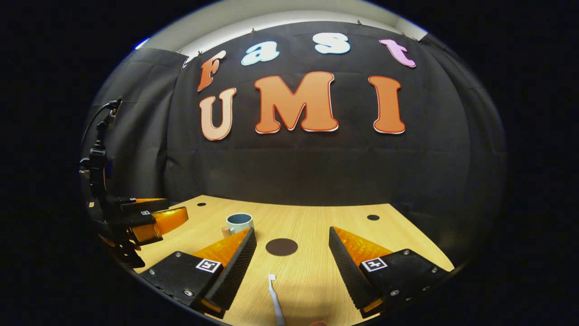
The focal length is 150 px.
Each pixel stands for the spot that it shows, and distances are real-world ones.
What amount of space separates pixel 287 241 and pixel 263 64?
858mm

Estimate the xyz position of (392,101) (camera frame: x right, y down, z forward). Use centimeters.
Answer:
(42.2, -31.3, 43.5)

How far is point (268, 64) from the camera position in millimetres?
537

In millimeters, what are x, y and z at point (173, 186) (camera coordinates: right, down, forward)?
(-829, 155, 769)

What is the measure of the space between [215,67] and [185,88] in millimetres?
318

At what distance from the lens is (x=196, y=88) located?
68.5cm

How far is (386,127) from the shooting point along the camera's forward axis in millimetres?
472

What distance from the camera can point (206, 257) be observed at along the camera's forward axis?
73 mm

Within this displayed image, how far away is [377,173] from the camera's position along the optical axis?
20.97 inches

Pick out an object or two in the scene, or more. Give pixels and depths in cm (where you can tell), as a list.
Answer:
- dark round coaster (281,246): 33.8 cm
- desktop (316,222): 48.3 cm
- white toothbrush (276,303)
- cup (239,222)

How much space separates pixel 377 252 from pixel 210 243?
0.421m

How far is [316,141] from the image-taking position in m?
0.569

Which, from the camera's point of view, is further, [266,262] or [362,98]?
[362,98]

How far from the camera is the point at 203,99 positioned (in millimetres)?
683

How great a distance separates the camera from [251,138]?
0.647 metres

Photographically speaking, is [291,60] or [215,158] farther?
[215,158]

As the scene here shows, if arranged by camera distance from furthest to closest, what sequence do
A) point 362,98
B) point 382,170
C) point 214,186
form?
1. point 214,186
2. point 382,170
3. point 362,98

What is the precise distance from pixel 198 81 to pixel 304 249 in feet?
3.914
